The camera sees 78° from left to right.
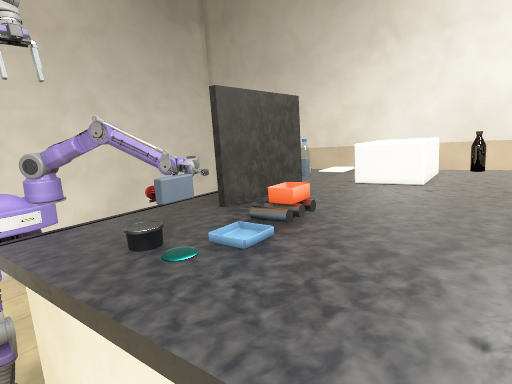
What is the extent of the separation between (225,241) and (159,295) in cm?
27.6

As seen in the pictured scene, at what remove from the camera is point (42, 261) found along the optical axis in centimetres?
84.0

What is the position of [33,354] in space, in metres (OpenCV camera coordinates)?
(-1.243, 0.908, 1.762)

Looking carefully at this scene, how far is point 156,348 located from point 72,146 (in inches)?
46.45

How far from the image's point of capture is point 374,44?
3.23 m

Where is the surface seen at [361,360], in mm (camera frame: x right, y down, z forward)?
(133, 213, 398)

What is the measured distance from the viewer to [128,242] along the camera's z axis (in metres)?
0.88

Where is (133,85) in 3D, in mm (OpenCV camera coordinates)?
(-1451, -1262, 3736)

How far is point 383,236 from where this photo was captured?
856 millimetres

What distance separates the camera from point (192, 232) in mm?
1017

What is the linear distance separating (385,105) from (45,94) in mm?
3370

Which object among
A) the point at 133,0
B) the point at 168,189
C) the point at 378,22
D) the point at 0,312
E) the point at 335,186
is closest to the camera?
the point at 168,189

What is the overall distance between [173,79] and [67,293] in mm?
3994

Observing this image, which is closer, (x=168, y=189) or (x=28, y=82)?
(x=168, y=189)

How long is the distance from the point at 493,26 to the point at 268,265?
10.413ft

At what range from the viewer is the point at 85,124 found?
332.5cm

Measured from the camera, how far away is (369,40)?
10.684 feet

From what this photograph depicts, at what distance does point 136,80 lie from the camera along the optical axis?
148.15 inches

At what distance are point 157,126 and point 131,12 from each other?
4.320 ft

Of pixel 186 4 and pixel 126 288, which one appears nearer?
pixel 126 288

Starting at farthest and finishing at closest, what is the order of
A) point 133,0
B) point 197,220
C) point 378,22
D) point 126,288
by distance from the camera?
point 133,0
point 378,22
point 197,220
point 126,288

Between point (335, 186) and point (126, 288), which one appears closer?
point (126, 288)

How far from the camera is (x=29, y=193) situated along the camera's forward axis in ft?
4.51
